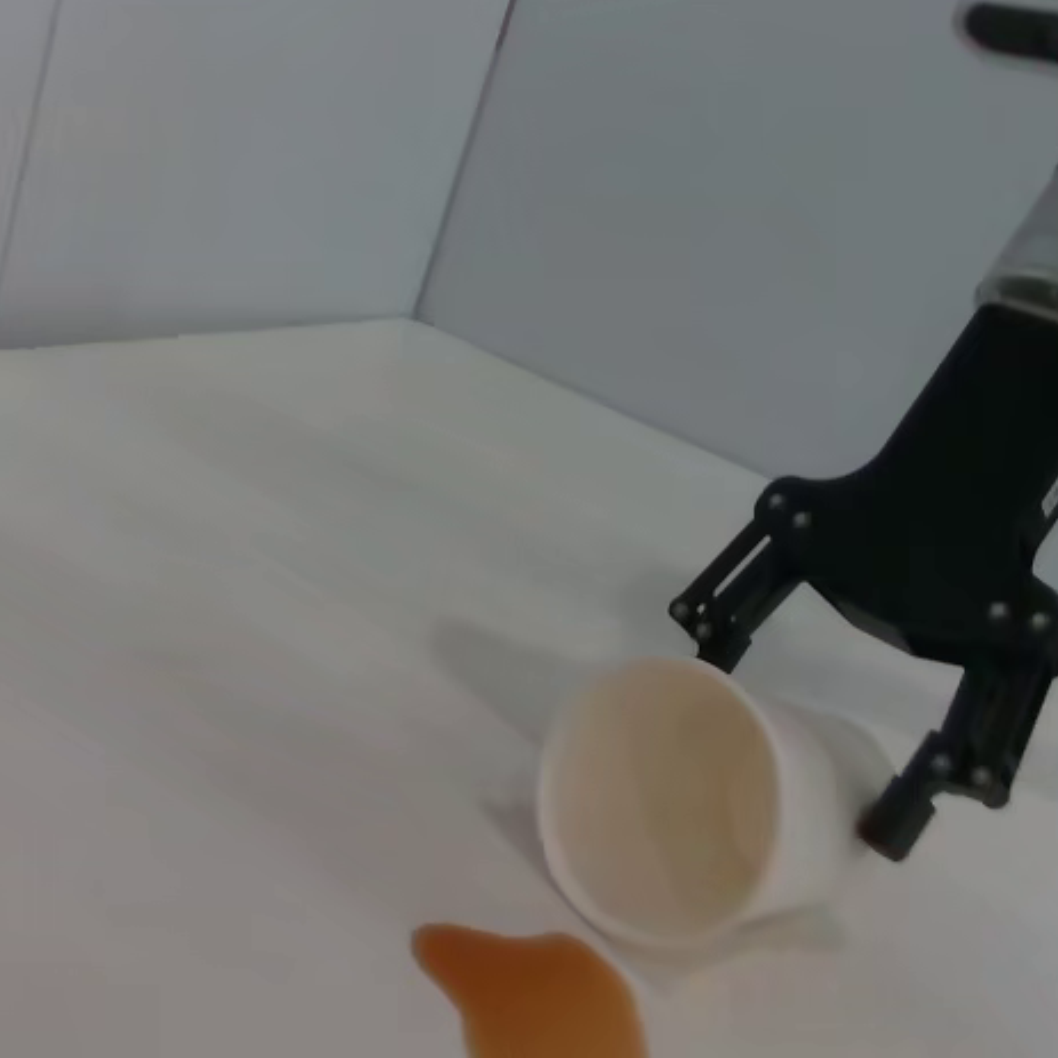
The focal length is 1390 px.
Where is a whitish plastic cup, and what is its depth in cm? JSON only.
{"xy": [700, 805], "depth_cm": 36.8}
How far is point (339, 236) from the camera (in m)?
0.824
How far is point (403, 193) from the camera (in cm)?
86.5
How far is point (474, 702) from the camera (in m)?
0.451
